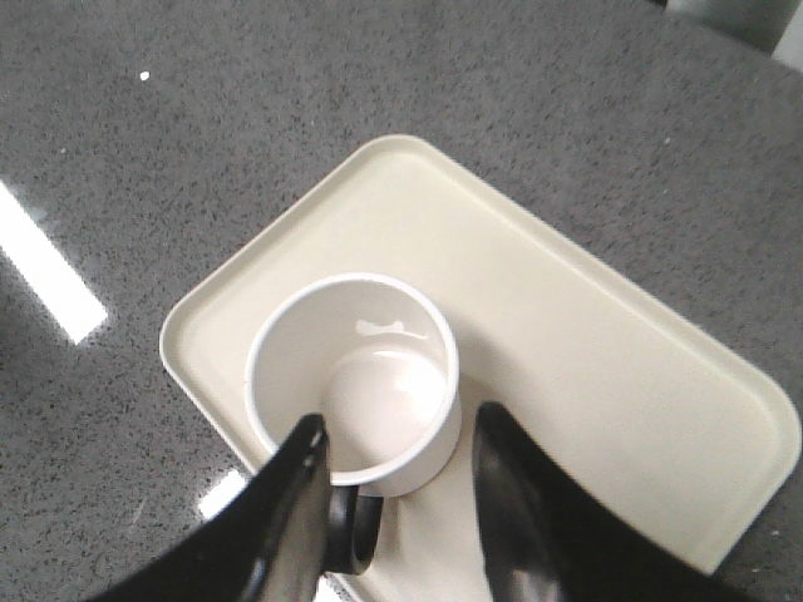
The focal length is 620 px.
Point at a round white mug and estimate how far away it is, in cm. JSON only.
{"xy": [358, 350], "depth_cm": 34.5}
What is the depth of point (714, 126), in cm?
39.8
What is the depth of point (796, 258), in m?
0.350
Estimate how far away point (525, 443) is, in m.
0.097
